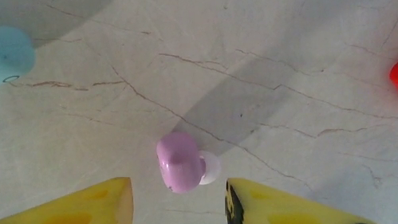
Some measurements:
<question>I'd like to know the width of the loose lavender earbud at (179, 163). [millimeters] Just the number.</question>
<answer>19</answer>
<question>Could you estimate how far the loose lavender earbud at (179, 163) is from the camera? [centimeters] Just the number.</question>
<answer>10.6</answer>
